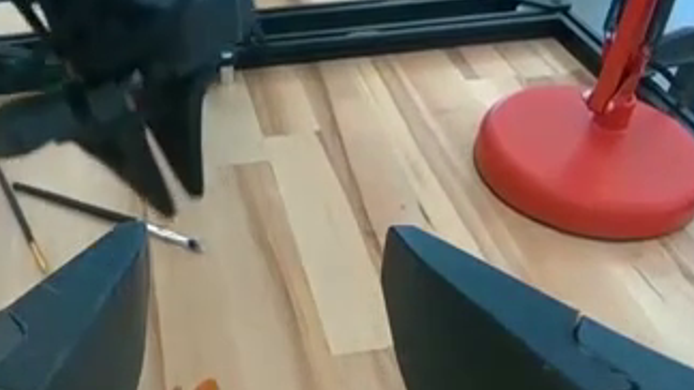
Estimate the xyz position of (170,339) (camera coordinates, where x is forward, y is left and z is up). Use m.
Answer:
(0.386, 0.101, -0.082)

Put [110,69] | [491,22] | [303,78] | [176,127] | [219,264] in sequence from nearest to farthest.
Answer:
[110,69]
[176,127]
[219,264]
[303,78]
[491,22]

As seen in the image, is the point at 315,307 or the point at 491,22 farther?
the point at 491,22

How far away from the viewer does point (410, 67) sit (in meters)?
0.629

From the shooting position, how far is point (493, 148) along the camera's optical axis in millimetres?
510

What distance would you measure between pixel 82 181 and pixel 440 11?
383mm

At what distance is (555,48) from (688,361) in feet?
1.107

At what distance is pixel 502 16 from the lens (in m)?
0.674

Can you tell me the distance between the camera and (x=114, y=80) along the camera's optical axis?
1.078ft

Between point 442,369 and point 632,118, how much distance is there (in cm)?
49.1

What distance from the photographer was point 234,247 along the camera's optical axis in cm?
44.4

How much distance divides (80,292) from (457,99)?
540 mm

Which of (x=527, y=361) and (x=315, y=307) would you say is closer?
(x=527, y=361)

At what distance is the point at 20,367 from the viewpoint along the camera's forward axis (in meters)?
0.058

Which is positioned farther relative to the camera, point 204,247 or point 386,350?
point 204,247

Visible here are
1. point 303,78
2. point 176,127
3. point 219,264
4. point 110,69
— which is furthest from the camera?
point 303,78

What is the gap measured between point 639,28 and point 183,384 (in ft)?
1.118

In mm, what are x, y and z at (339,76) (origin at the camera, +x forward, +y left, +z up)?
(609, 9, 103)

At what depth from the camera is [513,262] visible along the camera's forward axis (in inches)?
18.13

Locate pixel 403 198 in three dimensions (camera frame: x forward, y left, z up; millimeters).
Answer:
(496, -36, -2)

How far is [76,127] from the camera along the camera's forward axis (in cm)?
32.1

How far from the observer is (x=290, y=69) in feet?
2.009

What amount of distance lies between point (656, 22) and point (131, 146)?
1.046 ft
